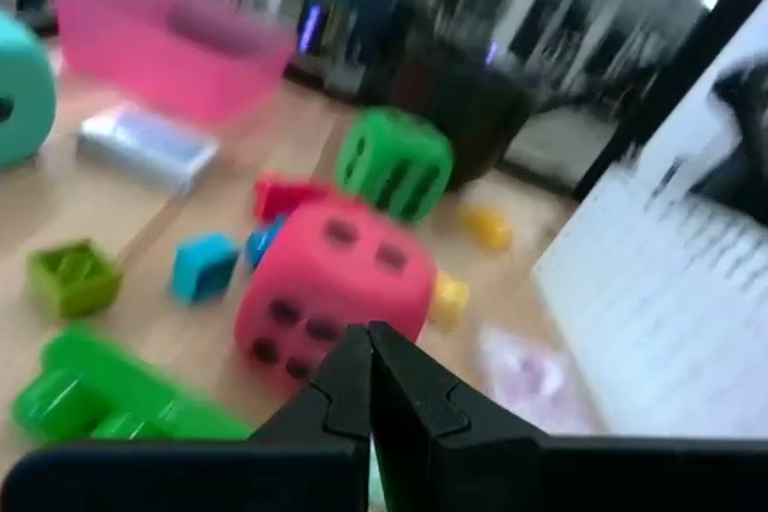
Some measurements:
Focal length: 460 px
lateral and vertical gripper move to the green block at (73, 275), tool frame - Left 0.134 meters, down 0.028 meters
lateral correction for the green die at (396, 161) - Right
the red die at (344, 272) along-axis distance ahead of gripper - 0.091 meters
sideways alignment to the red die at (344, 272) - Left 0.002 meters
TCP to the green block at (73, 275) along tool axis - 0.111 meters
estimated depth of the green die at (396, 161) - 0.386 meters
